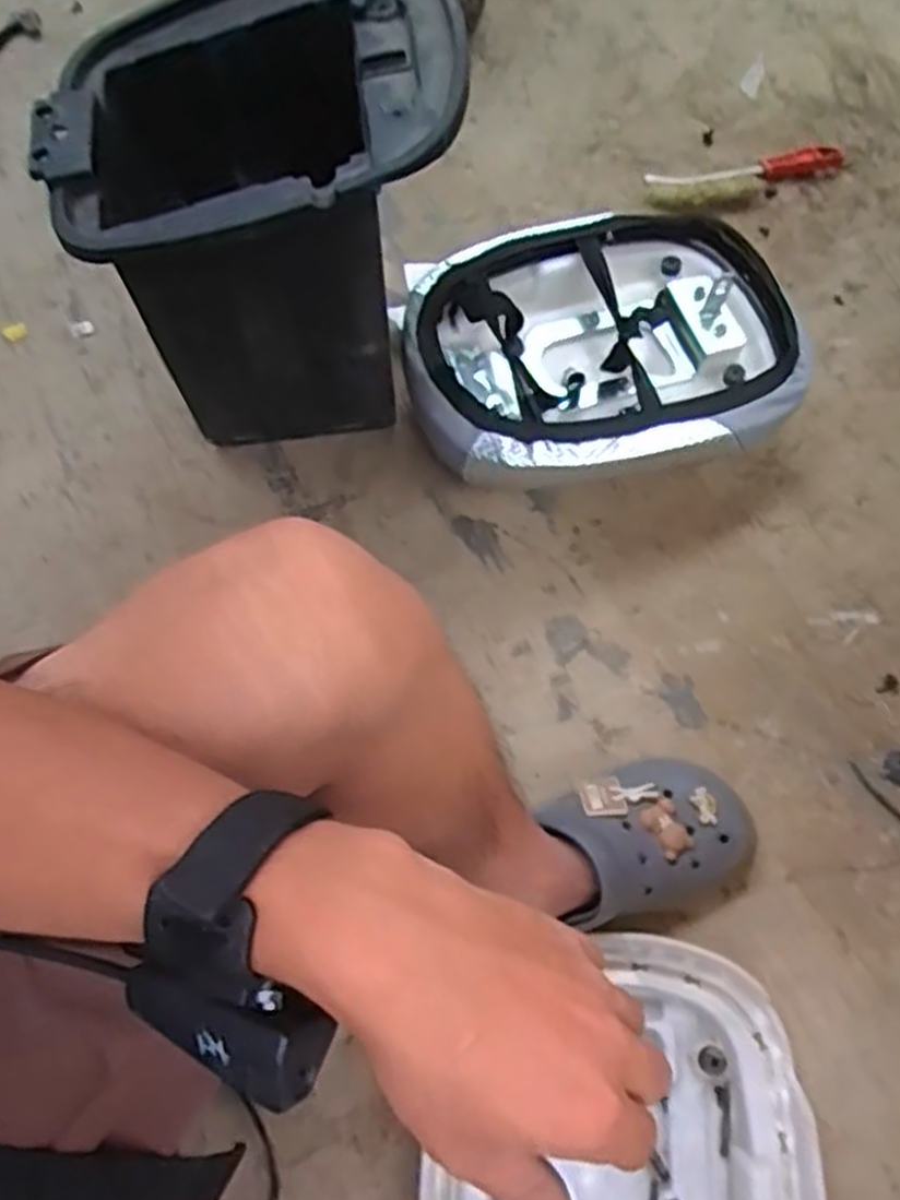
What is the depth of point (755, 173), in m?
0.99
